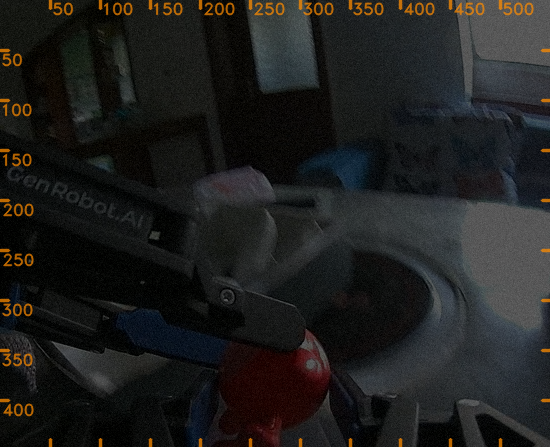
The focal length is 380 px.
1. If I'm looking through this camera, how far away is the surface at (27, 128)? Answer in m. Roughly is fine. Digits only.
3.85
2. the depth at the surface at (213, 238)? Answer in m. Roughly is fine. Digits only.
0.48
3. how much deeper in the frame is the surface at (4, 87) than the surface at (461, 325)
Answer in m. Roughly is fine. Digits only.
3.20
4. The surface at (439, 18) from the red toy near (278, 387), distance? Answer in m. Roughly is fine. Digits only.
2.06
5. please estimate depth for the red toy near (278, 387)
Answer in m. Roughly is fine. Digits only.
0.12
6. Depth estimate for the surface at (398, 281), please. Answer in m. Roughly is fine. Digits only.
0.39
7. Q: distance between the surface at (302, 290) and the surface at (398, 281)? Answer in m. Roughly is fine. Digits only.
0.13
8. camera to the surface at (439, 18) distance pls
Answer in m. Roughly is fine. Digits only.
1.62
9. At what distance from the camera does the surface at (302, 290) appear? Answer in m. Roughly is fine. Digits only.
0.32
